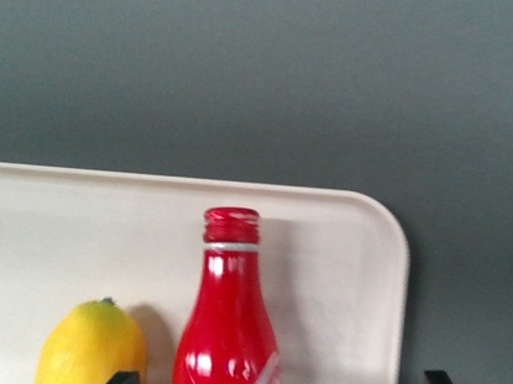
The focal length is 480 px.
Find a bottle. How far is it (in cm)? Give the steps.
Pixel: (226, 373)
Opposite edges: (176, 359), (278, 359)
Apparent size = 278 - 176 = 102 px
Physical size ≈ 4.9 cm
Depth = focal length · physical size / apparent size = 480 · 4.9 / 102 = 23.1 cm
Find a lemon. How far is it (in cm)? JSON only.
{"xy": [89, 363], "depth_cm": 24.1}
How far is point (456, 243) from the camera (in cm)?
26.0
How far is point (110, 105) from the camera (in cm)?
30.9
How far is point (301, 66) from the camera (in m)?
0.29
